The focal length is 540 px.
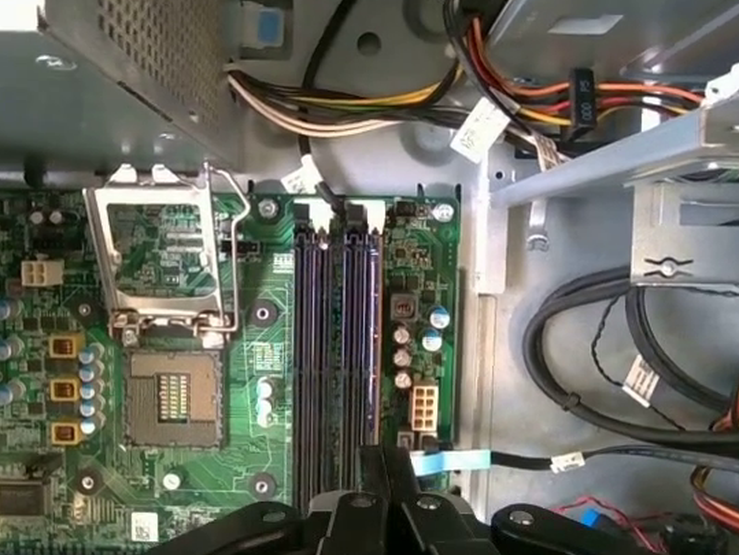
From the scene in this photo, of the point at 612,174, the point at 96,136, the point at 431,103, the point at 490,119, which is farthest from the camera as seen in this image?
the point at 431,103

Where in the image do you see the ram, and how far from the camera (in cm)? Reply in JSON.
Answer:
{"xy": [373, 344], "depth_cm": 21.1}

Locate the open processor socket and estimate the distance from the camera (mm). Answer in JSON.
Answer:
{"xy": [174, 387], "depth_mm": 224}

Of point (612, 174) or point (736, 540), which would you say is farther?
point (736, 540)

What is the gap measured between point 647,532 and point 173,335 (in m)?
0.222

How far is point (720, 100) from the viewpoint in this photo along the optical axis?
9.0 centimetres

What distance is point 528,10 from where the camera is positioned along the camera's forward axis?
0.158 m

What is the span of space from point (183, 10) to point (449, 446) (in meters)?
0.183

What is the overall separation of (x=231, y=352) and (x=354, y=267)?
63mm

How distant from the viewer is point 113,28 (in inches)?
4.07

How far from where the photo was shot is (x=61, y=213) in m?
0.210

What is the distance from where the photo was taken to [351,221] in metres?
0.208

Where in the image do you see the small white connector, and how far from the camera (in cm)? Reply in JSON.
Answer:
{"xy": [422, 404], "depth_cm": 21.8}

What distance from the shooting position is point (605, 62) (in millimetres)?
200

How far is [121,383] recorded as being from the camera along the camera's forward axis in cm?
22.3

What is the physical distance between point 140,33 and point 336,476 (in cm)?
17.7

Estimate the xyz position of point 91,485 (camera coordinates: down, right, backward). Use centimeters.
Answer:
(9.0, -12.0, -22.4)

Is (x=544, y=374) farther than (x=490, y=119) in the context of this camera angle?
Yes

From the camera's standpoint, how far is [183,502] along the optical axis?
8.94 inches

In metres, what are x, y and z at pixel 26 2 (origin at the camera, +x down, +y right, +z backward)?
(-0.041, -0.051, -0.078)
